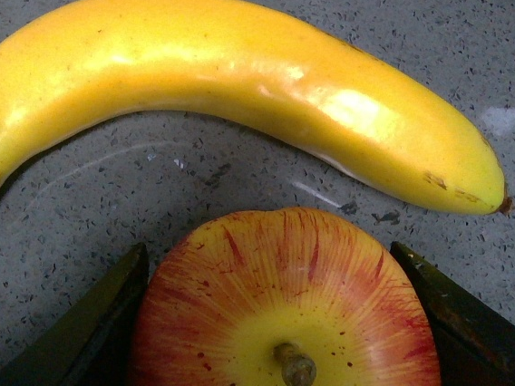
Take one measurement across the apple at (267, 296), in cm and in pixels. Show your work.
Real size ≈ 5.6 cm
Edge pixels: (144, 296), (416, 296)
Size in pixels = 416 - 144 = 272 px
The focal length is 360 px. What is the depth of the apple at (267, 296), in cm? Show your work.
Depth = focal length · real size / size in pixels = 360 · 5.6 / 272 = 7.4 cm
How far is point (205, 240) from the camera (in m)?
0.074
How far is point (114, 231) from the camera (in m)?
0.131
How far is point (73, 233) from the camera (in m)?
0.130
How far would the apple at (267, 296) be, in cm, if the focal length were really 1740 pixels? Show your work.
Depth = focal length · real size / size in pixels = 1740 · 5.6 / 272 = 35.8 cm
